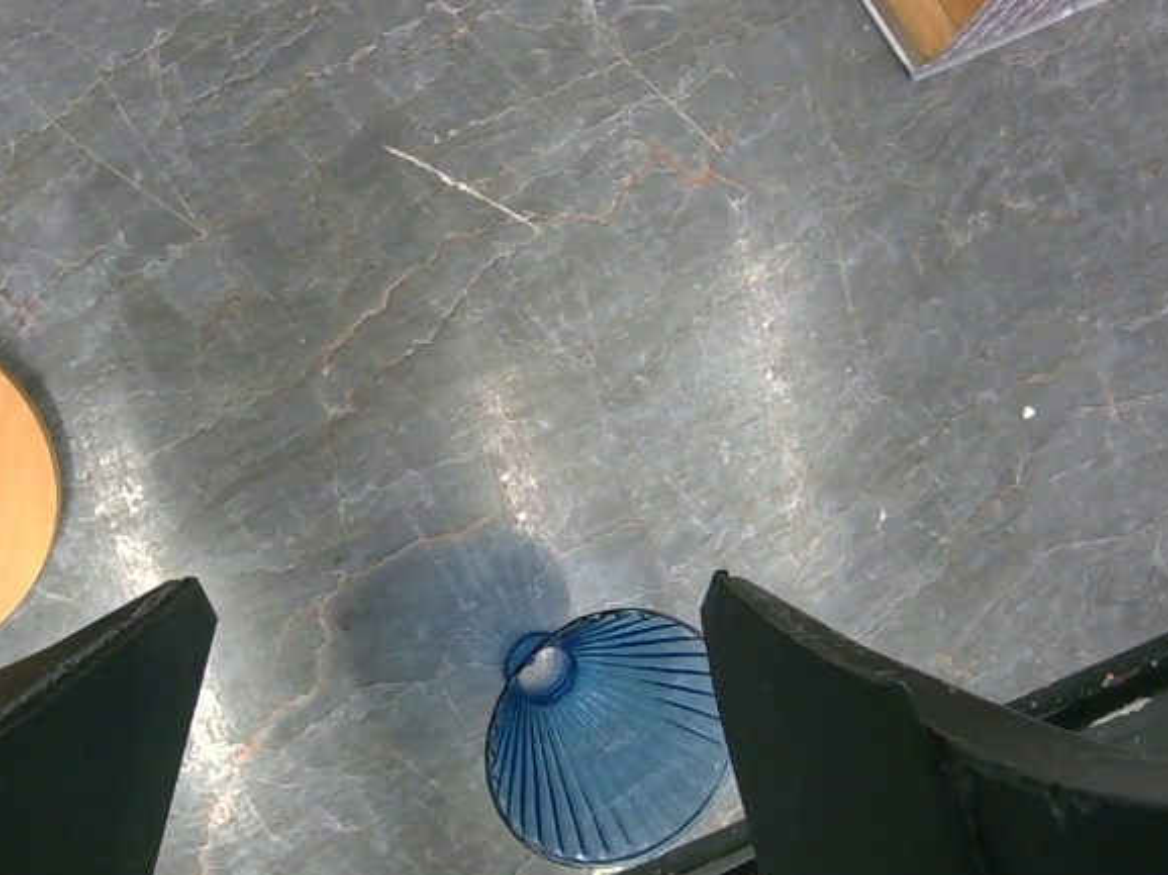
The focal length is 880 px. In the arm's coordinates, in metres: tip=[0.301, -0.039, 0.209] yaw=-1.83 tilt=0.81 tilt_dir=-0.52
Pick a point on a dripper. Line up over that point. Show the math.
Dripper: pixel (615, 740)
Spot straight below the gripper: (324, 484)
Offset right in the picture ≈ 0.110 m
Offset up in the picture ≈ -0.103 m
Picture right, in the arm's axes = (cos(yaw), sin(yaw)) = (cos(-1.83), sin(-1.83)) = (-0.256, -0.967)
Picture up, in the arm's axes = (-sin(yaw), cos(yaw)) = (0.967, -0.256)
Move = offset right · picture right + offset up · picture up = 0.110 · (-0.256, -0.967) + (-0.103) · (0.967, -0.256) = (-0.128, -0.080) m
Target = tip + move = (0.301, -0.039) + (-0.128, -0.080) = (0.173, -0.119) m
Length of the move = √((-0.128)² + (-0.080)²) = 0.151 m
Lined up to begin with (within 0.02 m)? 0.151 ≥ 0.02, so no
